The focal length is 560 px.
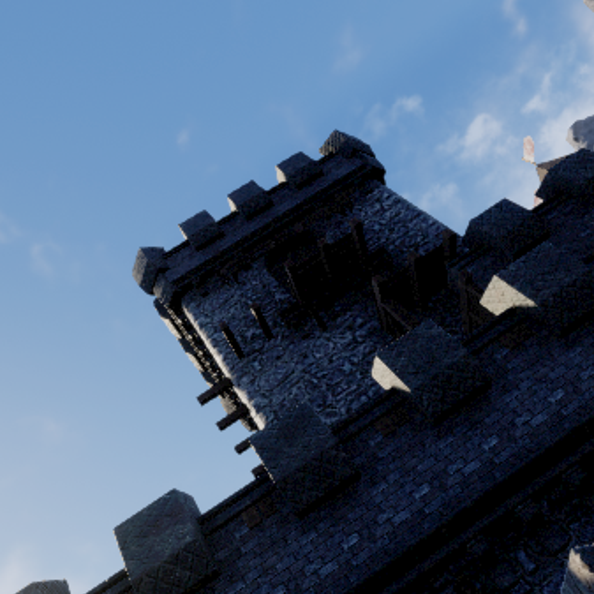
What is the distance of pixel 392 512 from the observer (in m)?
9.26

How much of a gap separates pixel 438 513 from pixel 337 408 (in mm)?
8228

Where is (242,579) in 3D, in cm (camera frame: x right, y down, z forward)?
(-94, 488, 915)

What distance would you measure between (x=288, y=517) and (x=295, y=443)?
134 centimetres

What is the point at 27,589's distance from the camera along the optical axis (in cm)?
957

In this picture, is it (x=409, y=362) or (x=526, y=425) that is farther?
(x=409, y=362)

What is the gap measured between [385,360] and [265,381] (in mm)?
8470

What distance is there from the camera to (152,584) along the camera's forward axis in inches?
358

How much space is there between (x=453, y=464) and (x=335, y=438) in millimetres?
2121

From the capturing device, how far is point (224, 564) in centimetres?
941

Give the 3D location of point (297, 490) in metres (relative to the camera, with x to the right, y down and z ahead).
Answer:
(0.00, 3.47, 9.62)

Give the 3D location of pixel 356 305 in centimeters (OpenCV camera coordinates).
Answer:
(212, 43, 2002)

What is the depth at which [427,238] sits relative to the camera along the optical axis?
70.2 feet

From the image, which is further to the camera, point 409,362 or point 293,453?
point 409,362

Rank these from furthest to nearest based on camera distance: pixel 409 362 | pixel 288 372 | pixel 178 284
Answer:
pixel 178 284, pixel 288 372, pixel 409 362

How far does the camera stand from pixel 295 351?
19333 mm

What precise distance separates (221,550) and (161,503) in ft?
4.73

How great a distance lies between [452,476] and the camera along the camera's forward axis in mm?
9420

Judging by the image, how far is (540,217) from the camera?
56.3ft

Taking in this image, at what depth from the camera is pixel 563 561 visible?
8421 millimetres

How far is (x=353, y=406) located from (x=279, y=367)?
319 cm

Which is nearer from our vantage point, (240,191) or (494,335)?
(494,335)

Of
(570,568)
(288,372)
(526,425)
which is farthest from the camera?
(288,372)
